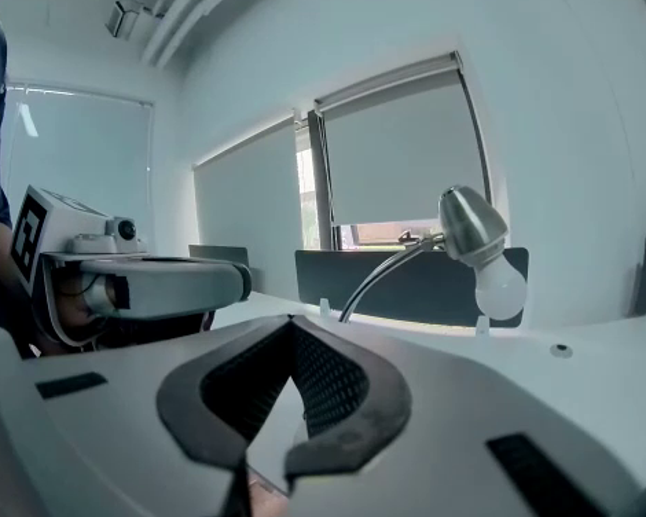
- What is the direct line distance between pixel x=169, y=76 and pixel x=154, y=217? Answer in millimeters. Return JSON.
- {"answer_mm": 1455}
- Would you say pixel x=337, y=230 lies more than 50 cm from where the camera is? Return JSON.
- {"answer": true}
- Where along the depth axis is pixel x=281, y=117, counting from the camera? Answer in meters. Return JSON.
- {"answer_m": 1.018}
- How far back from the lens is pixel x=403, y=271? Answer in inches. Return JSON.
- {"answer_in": 26.4}
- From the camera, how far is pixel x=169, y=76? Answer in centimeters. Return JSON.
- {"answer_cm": 120.3}
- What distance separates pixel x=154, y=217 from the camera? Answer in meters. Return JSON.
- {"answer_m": 1.438}
